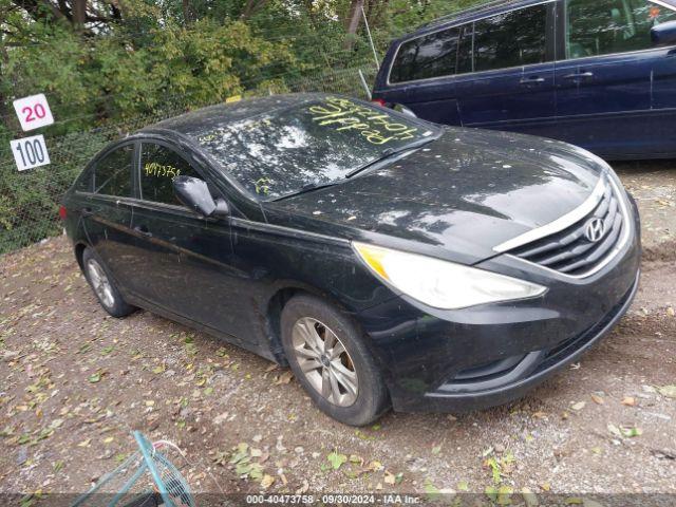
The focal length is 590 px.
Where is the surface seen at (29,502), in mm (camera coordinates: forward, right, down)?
(3234, -1690, 1361)

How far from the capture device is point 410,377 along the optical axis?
8.60 ft

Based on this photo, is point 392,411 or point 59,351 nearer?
point 392,411

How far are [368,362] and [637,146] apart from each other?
12.3ft

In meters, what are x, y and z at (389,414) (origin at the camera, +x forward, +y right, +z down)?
(3.15, 0.27, 0.86)

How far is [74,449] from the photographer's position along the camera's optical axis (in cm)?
358

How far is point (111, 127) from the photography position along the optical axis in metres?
9.11

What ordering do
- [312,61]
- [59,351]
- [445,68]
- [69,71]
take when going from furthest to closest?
[312,61]
[69,71]
[445,68]
[59,351]

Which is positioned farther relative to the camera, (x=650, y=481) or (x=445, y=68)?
(x=445, y=68)

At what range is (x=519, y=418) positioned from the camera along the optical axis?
9.58ft

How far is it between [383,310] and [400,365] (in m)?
0.26

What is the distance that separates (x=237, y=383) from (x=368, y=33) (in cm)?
1021

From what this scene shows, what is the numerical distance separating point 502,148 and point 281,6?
9.23 metres

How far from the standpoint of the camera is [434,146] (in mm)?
3773

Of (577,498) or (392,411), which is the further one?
(392,411)

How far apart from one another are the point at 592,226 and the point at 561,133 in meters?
3.07

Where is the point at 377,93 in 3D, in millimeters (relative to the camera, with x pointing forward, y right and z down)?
(6906, 463, -1870)

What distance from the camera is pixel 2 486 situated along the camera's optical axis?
3434 millimetres

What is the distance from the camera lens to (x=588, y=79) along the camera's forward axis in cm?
519

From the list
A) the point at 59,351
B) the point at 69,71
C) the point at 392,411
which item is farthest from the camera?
the point at 69,71

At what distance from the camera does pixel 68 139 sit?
28.4ft

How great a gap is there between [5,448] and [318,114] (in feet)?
9.81

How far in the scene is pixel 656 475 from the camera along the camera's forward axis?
8.03ft
